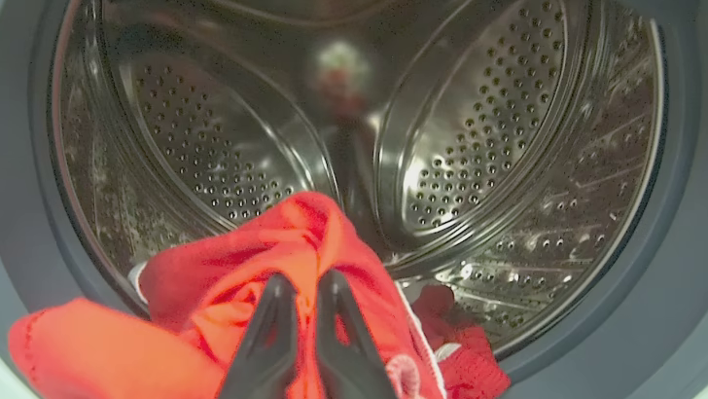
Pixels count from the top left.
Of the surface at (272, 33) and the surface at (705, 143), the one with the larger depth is the surface at (272, 33).
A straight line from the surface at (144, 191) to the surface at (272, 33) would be 8.9 inches long.
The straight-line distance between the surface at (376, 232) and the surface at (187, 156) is 9.6 inches.
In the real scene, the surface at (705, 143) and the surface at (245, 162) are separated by 17.4 inches, point to point.
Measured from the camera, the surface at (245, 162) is 21.7 inches away.
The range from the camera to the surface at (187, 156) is 21.7 inches.
